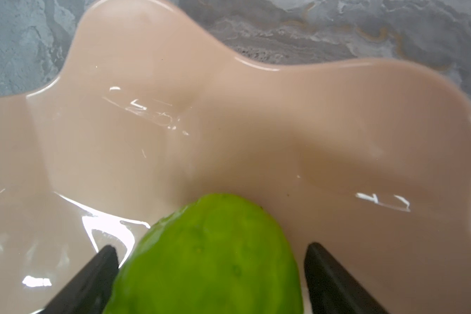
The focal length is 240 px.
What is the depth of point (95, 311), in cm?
7.7
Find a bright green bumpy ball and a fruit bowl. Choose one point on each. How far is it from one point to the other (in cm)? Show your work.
Bright green bumpy ball: at (207, 280), depth: about 6.6 cm
Fruit bowl: at (31, 178), depth: about 11.6 cm
Difference in the image plane: about 8.8 cm
Depth difference = 11.6 - 6.6 = 5.0 cm
Straight-line distance = sqrt(difference in the image plane^2 + depth difference^2) = sqrt(8.8^2 + 5.0^2) = 10.1 cm
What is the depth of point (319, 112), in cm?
8.1
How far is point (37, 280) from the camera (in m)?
0.12
